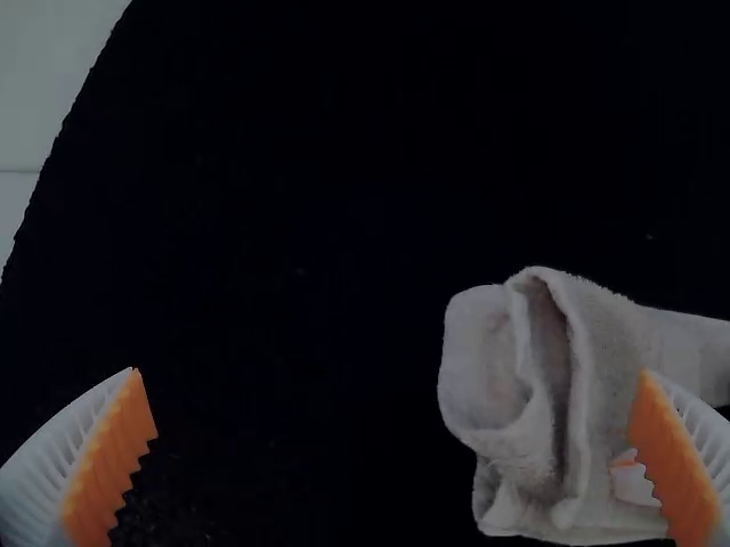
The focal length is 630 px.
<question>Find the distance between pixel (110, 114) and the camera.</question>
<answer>306 mm</answer>
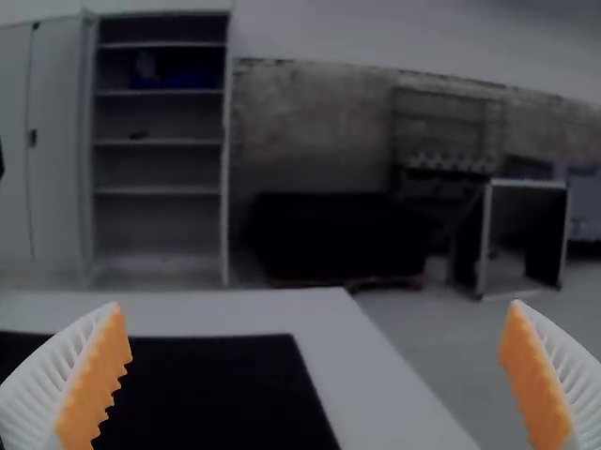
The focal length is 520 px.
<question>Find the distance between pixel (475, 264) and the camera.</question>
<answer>3247 mm</answer>
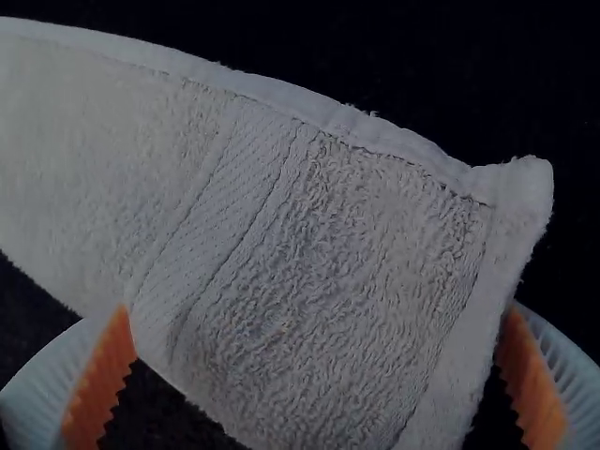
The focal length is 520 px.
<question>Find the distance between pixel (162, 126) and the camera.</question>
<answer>160 mm</answer>
